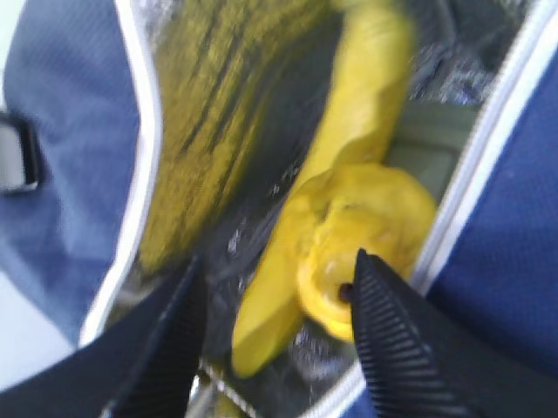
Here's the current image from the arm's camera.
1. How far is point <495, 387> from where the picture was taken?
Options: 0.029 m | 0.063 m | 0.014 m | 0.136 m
0.063 m
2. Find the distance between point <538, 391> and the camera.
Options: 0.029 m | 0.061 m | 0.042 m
0.061 m
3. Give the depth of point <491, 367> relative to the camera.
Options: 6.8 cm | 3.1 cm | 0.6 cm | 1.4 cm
6.8 cm
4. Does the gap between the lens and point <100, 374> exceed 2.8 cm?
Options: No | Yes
Yes
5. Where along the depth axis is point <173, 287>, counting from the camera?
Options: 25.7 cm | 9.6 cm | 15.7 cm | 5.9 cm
9.6 cm
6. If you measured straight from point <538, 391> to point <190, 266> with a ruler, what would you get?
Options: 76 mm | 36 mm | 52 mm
76 mm
